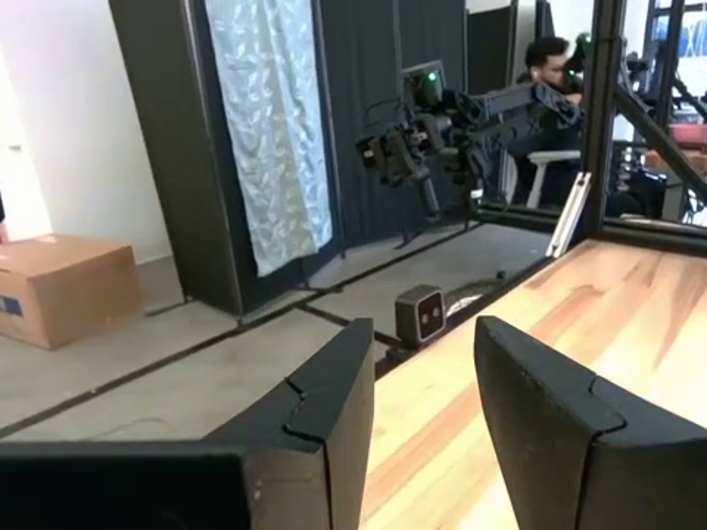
Is the camera closer to the spot at pixel 367,395 than to the spot at pixel 148,78?
Answer: Yes.
Order the spot at pixel 146,87 and the spot at pixel 333,280 by distance to the camera: which is closest?
Answer: The spot at pixel 146,87.
I want to know how far the spot at pixel 159,283 is from the camera. I need it in m. Roughly is fine.
Answer: 3.1 m.
